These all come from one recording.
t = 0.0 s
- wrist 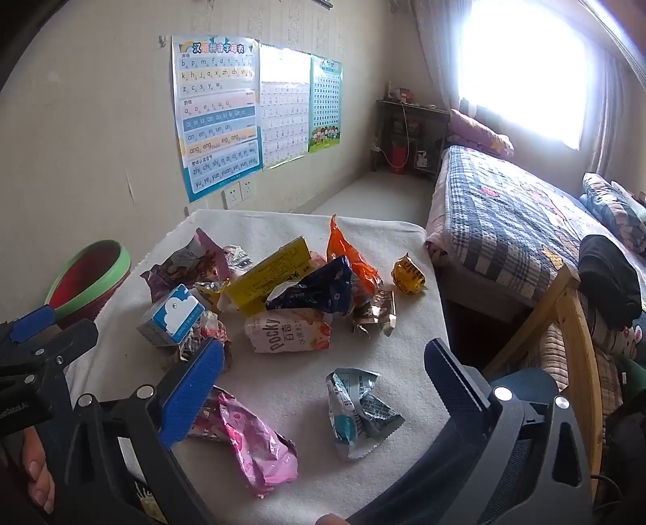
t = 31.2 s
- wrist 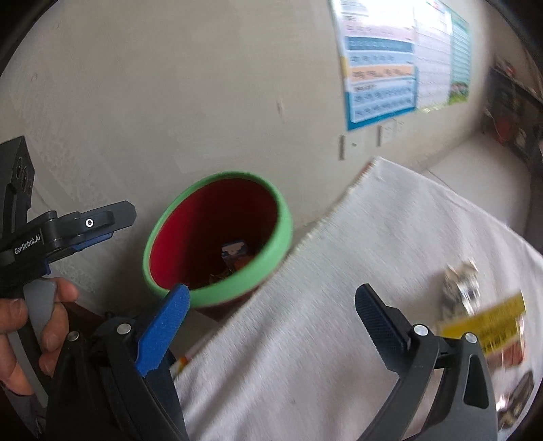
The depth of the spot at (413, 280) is 21 centimetres.
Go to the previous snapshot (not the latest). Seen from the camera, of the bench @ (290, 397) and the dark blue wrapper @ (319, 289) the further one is the dark blue wrapper.
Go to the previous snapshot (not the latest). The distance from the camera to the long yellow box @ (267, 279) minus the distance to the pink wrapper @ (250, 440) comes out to 12 centimetres.
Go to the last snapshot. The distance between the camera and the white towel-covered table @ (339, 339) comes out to 19 centimetres.
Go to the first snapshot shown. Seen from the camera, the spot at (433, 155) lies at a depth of 206 centimetres.
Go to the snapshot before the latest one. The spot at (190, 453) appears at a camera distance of 17 centimetres.
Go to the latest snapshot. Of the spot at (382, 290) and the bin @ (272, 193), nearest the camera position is the spot at (382, 290).
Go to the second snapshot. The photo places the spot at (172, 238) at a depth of 37 centimetres.
